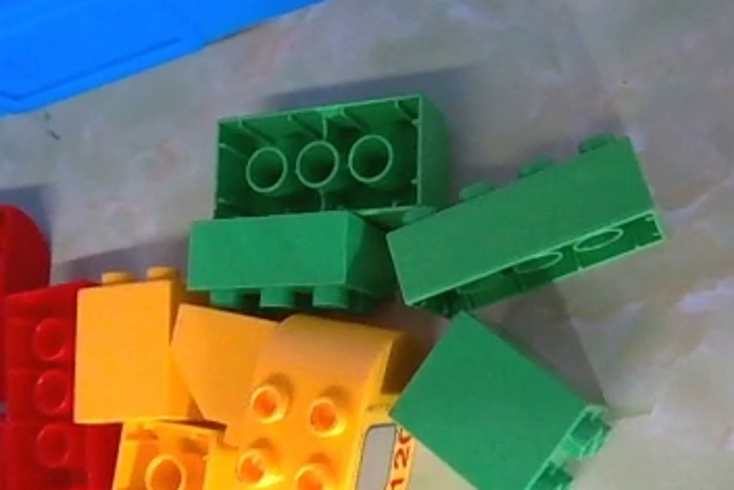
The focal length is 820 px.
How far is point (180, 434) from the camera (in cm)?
22.8
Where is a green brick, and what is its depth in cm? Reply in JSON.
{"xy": [324, 259], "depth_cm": 20.7}
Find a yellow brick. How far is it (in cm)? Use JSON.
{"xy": [128, 380], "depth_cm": 22.2}
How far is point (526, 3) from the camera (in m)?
0.232
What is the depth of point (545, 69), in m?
0.228
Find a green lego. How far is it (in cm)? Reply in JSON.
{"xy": [491, 411], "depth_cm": 18.9}
